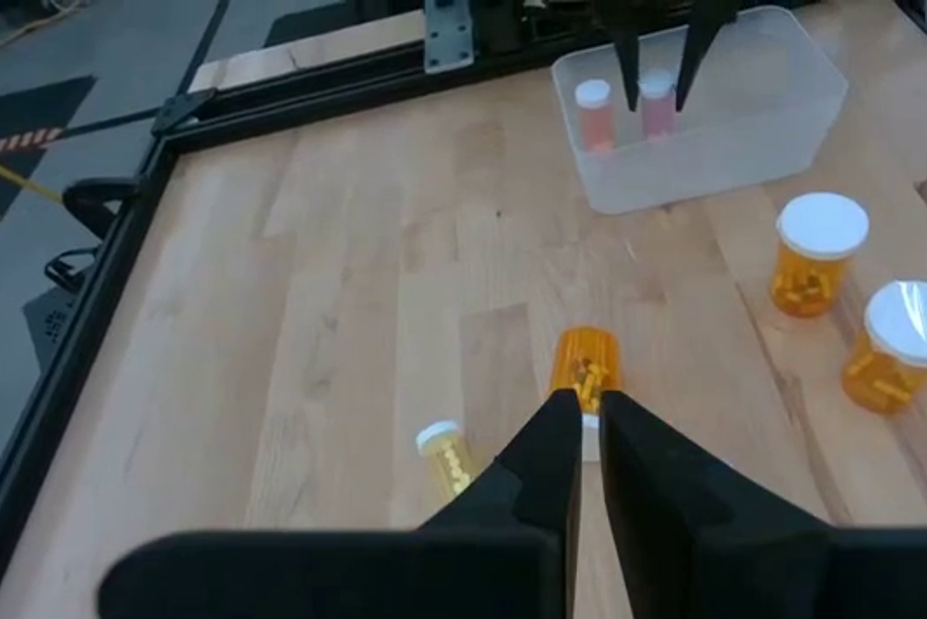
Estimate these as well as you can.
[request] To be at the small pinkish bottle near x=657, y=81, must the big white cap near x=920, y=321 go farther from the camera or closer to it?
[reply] Farther
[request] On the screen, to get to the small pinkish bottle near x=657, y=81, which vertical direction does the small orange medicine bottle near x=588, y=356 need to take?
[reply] Up
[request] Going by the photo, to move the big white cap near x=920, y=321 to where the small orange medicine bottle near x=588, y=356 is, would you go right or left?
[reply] Left
